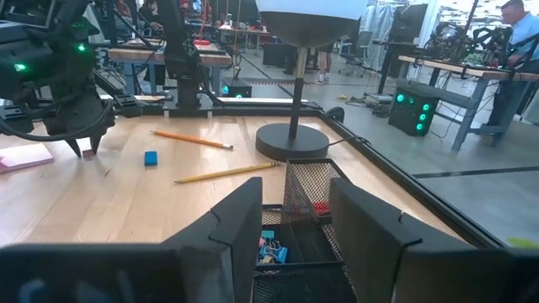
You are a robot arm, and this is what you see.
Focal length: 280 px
(1) Horizontally speaking, is the yellow pencil near (272,164) between the small blue eraser near (150,155) and the right edge of the image? Return JSON.
Solution: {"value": "yes"}
(2) Suppose a detector swapped the horizontal pixel positions of the yellow pencil near (272,164) and the small blue eraser near (150,155), with x growing rightward. Would the x-value it gives the small blue eraser near (150,155) be too small or too large? Return JSON.
Solution: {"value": "too large"}
